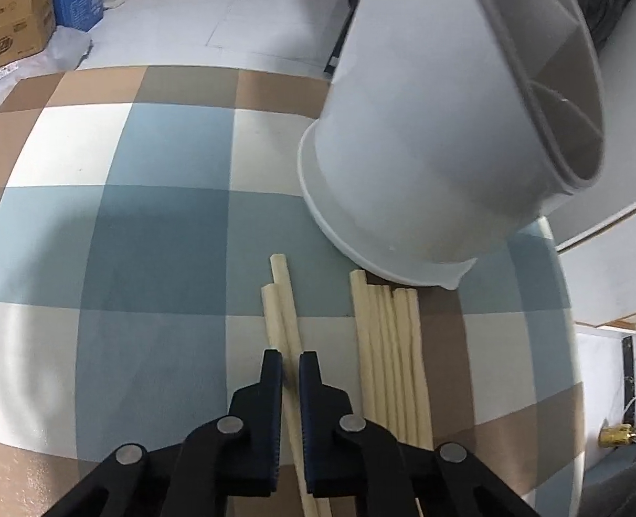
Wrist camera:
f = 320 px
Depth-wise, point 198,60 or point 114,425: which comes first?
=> Point 114,425.
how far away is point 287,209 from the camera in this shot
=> Around 159 mm.
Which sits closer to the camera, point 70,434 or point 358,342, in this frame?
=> Point 70,434.
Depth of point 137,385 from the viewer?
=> Around 104 mm.
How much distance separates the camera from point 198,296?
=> Around 127 mm.
